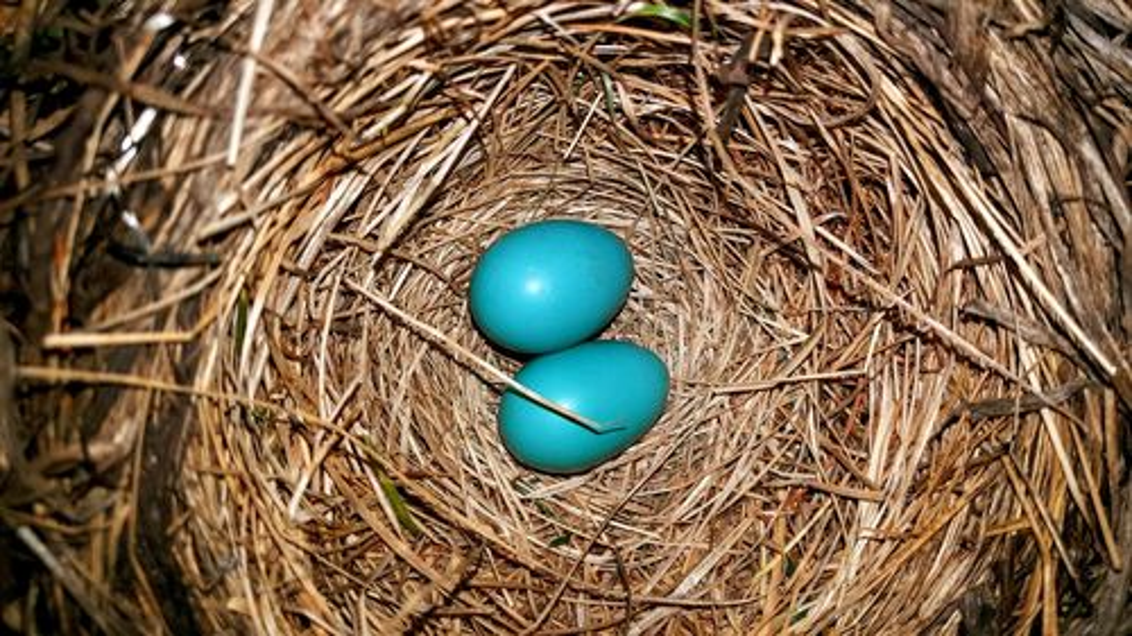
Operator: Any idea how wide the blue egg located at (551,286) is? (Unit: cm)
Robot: Around 2 cm
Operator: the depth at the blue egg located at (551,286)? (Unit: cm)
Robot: Around 30 cm
